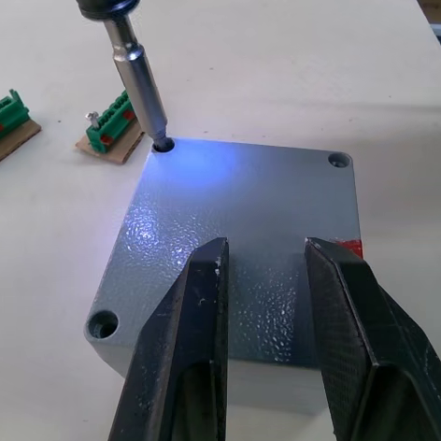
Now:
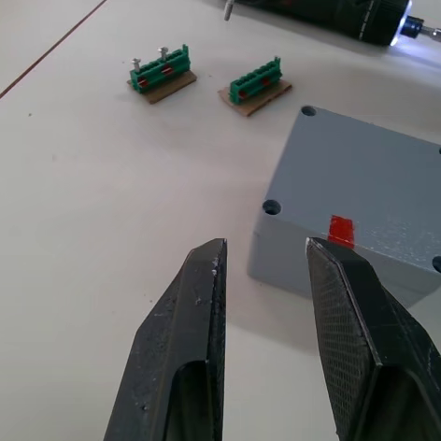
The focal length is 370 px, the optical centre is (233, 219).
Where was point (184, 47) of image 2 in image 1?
[12, 93]
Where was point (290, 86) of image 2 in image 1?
hidden
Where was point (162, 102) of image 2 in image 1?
out of view
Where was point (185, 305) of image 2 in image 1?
on the gripper
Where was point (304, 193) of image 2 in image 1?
[151, 290]
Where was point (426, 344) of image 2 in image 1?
on the gripper
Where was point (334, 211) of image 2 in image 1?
hidden
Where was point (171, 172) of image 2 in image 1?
[12, 264]
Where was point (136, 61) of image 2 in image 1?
out of view
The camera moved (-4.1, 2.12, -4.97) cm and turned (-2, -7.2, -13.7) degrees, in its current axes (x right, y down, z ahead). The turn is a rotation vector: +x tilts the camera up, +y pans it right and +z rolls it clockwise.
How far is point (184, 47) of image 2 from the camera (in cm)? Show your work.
Same point in image 1: (12, 93)
Lens distortion: small
Corrected for the turn = (12, 93) rotated by (2, 7.2, 13.7) degrees = (103, 45)
Disparity in x = 103 - 184 = -81 px
Pixels from centre = 103 - 233 = -130 px
Depth = (focal length × move right - pixels from centre × move ahead) / disparity = (370 × (-4.1) - (-130) × (-4.97)) / (-81) = (-1517 - 646.1) / (-81) = -2163.1 / (-81) = 26.7 cm
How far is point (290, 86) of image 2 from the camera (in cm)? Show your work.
Same point in image 1: hidden, so can't triangulate
Depth by eye ≈ 27.0 cm
